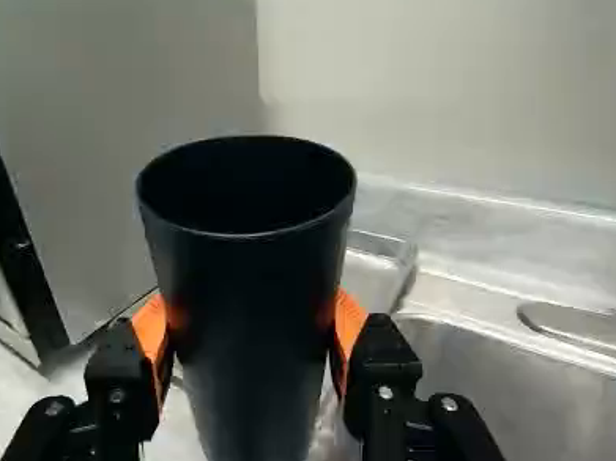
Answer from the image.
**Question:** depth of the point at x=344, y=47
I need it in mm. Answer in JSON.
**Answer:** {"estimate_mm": 514}

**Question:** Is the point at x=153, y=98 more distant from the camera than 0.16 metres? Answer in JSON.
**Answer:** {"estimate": true}

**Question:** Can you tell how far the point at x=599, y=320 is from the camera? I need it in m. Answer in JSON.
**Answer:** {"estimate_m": 0.435}

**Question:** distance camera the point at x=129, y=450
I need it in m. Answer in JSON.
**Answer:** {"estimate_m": 0.100}

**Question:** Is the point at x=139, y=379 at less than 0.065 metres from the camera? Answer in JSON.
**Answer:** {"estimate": false}

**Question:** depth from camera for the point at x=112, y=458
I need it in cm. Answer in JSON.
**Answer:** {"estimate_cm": 9.7}

